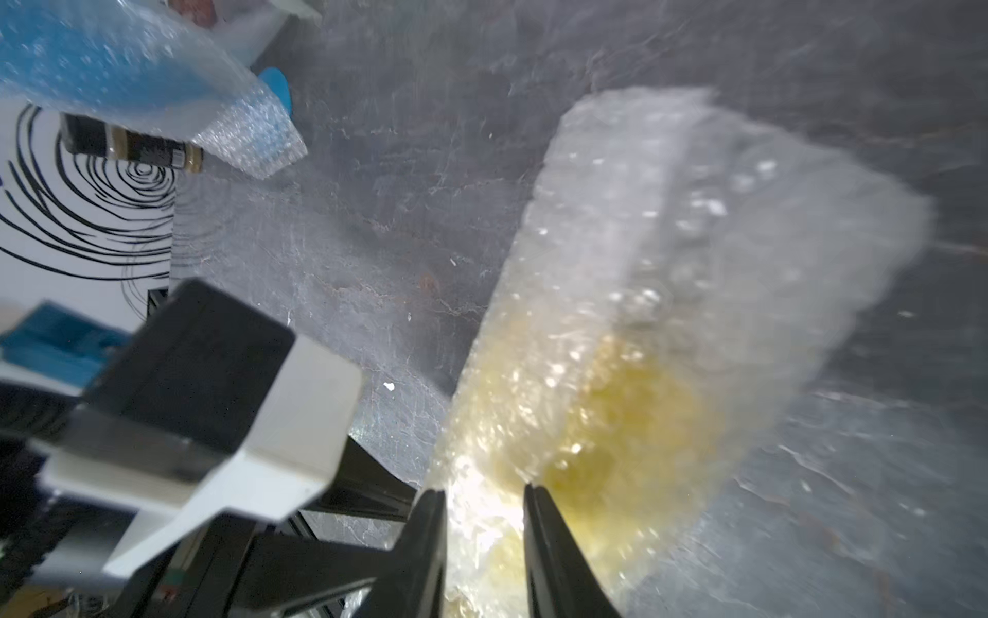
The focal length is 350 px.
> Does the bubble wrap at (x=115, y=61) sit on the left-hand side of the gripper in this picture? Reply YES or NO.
YES.
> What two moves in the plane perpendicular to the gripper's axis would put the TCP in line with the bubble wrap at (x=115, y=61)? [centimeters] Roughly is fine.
left by 24, then up by 12
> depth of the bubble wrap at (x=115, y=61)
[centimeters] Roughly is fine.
22
